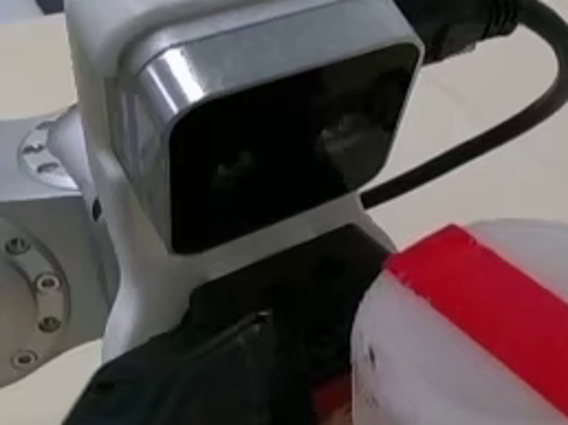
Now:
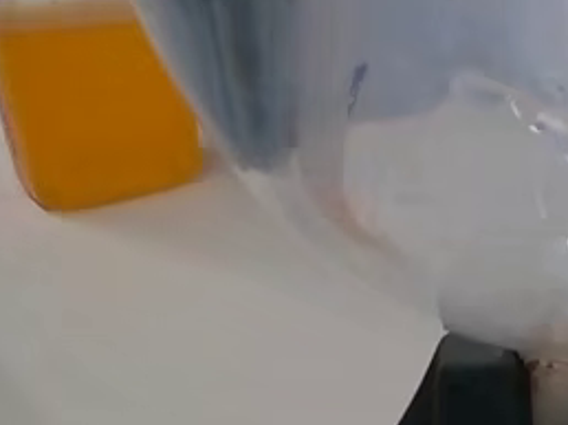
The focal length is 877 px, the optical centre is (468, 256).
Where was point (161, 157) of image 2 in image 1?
hidden
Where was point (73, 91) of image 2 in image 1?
hidden
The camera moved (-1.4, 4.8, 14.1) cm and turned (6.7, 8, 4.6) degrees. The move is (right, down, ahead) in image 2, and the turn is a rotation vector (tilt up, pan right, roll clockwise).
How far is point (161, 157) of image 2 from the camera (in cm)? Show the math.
In image 1: hidden, so can't triangulate
Depth: about 29.7 cm
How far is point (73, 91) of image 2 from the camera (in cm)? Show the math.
In image 1: hidden, so can't triangulate
Depth: about 27.6 cm
